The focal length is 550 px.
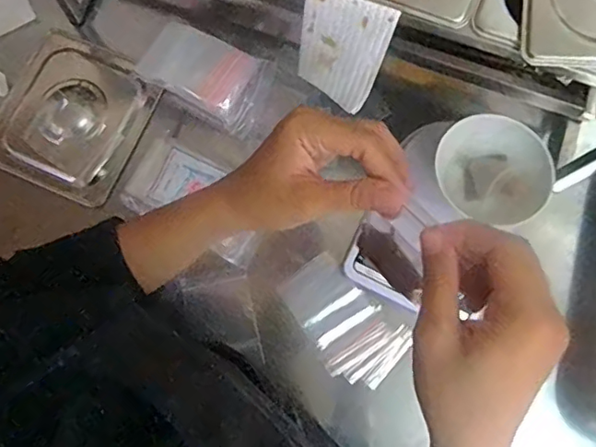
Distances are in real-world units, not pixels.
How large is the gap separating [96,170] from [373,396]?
370 millimetres

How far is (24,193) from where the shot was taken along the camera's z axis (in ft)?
1.903

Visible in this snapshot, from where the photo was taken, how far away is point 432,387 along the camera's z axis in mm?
289

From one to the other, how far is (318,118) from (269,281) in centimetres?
27.8

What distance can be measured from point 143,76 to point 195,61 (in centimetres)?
6.3

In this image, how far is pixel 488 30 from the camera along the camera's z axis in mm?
387

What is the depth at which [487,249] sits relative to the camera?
11.54 inches

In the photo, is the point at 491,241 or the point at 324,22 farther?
the point at 324,22

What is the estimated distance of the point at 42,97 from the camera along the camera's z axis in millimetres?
592

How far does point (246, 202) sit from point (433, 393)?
151 millimetres

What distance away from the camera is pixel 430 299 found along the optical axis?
29.4 centimetres

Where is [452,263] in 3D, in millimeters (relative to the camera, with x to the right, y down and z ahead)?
(81, 20, 298)

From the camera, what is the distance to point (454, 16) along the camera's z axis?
1.263ft

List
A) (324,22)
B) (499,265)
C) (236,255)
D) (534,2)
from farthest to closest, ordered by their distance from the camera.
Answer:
1. (236,255)
2. (324,22)
3. (534,2)
4. (499,265)

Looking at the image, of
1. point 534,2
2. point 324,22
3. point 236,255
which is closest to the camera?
point 534,2

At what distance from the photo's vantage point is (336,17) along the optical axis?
16.25 inches

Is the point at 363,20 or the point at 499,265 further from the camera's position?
the point at 363,20

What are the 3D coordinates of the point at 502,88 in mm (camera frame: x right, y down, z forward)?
(217, -145, 585)

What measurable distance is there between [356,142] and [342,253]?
261 millimetres

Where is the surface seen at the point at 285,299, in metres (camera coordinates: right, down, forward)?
(-0.014, 0.076, 0.565)

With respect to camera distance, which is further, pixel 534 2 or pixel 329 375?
pixel 329 375

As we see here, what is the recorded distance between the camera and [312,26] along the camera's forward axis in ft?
1.404

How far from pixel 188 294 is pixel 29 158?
23.4 centimetres
